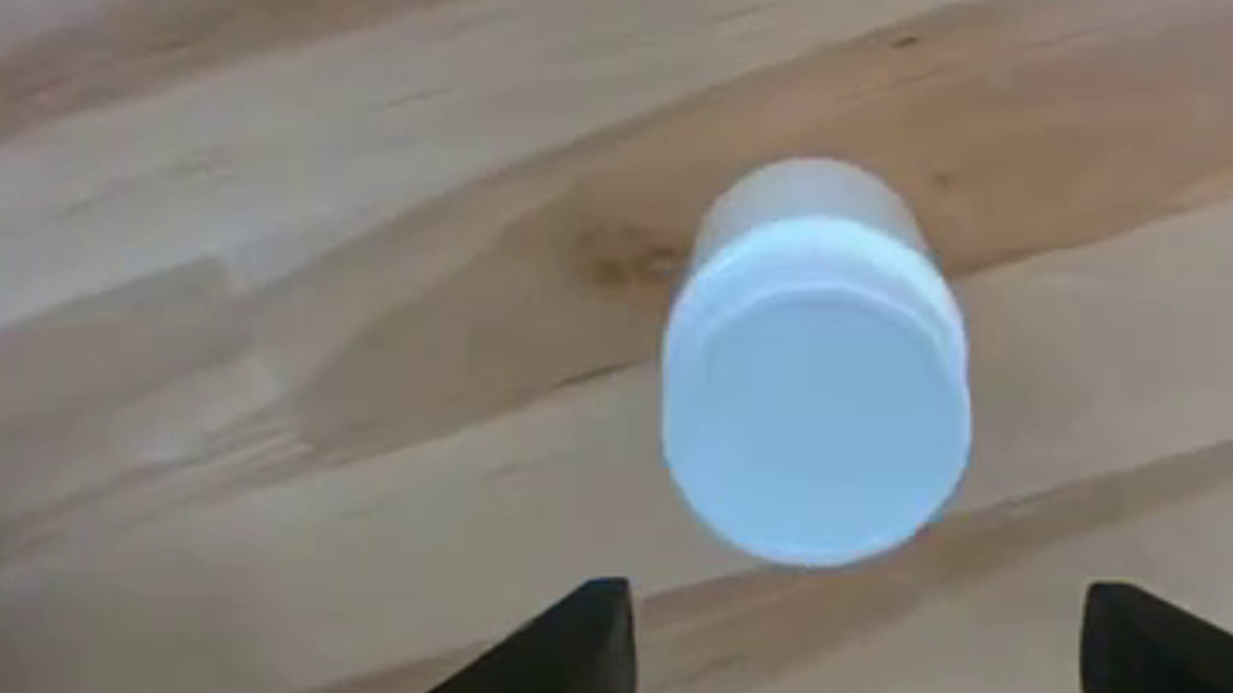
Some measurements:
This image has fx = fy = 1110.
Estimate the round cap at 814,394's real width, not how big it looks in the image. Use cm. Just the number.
3.5

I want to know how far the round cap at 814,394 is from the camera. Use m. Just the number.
0.126

